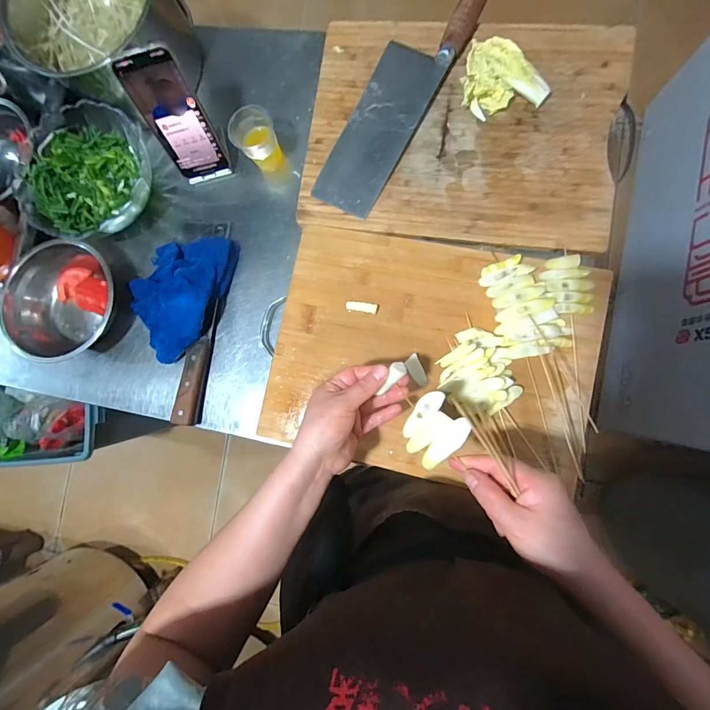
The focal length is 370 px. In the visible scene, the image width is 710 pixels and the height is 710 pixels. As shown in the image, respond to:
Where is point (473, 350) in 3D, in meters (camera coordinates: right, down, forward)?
(0.137, -0.005, 0.428)

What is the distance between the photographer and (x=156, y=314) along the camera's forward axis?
52.3cm

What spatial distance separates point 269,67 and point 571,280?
544 millimetres

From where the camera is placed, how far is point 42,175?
0.527 metres

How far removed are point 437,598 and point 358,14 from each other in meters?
2.330

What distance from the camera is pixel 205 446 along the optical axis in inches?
53.74

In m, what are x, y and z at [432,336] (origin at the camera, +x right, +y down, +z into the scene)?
(0.098, -0.023, 0.468)

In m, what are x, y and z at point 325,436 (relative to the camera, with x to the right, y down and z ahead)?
(-0.029, 0.079, 0.357)

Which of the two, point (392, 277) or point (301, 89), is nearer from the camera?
point (392, 277)

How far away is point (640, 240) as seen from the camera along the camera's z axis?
3.679 ft

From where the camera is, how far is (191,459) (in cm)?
137.9

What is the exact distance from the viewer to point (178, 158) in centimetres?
52.8

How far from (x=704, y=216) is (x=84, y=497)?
211.7 centimetres

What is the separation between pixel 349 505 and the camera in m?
0.448

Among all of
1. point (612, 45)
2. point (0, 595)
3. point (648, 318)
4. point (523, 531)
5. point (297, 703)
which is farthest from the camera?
point (0, 595)

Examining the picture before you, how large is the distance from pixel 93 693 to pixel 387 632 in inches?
7.44

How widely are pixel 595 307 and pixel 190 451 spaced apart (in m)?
1.367

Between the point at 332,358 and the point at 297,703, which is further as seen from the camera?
the point at 332,358

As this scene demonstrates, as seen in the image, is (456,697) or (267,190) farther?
(267,190)

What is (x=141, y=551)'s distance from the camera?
4.482ft

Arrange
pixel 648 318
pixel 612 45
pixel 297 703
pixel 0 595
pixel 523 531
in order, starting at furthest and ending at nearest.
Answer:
pixel 0 595
pixel 648 318
pixel 612 45
pixel 523 531
pixel 297 703

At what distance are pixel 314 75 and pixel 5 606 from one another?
1.731 metres

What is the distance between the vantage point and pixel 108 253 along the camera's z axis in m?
0.573
